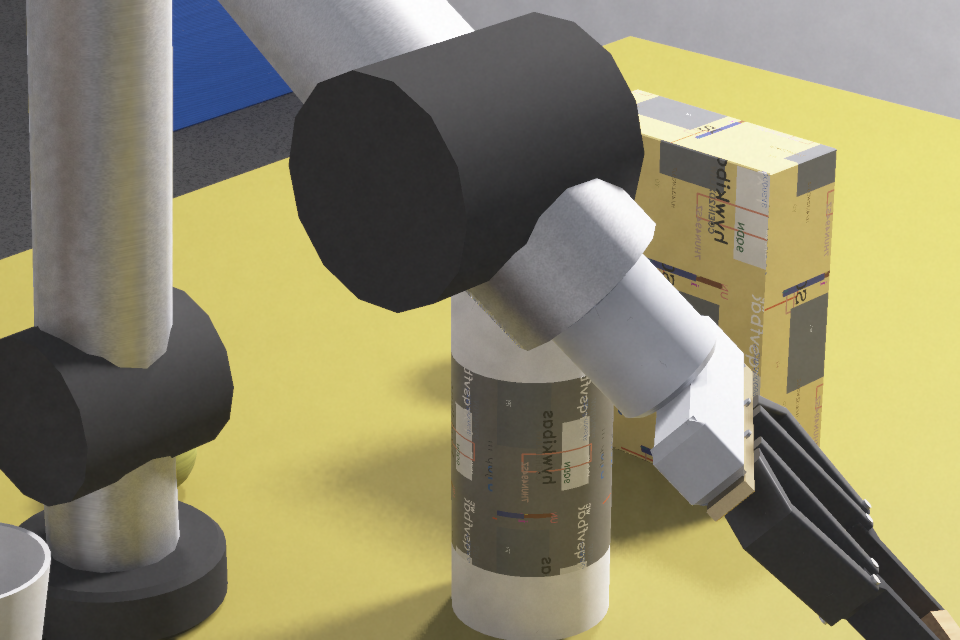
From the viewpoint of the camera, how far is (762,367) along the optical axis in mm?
1566

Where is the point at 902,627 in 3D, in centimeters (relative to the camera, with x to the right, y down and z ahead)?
(17.0, 12.4, 107.3)

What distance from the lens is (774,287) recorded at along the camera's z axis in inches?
61.10

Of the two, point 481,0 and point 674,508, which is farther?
point 481,0

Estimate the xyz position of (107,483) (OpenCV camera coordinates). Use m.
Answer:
(-0.199, 0.087, 1.425)

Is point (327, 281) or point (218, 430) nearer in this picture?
point (218, 430)

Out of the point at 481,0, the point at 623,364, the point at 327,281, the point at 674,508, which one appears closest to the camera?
the point at 623,364

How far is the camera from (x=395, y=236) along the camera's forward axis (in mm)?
1013

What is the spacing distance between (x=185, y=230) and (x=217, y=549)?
1.893 feet

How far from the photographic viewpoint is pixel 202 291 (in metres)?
1.91

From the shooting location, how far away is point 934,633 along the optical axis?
3.576 ft

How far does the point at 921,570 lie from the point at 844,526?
1.440 feet

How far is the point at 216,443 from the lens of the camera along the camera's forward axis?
168.0cm

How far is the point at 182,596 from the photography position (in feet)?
4.75

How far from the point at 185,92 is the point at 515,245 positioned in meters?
3.27

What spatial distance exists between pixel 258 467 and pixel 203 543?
16.9 cm

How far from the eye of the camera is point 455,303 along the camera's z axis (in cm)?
140.7

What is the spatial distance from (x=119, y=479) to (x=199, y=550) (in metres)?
0.07

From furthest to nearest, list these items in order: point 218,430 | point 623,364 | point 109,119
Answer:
point 218,430, point 109,119, point 623,364

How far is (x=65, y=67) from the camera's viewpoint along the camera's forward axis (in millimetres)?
1333

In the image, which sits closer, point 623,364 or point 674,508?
point 623,364

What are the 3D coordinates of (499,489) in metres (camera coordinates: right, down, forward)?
(0.010, 0.090, 1.422)

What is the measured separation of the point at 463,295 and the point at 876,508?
344 mm
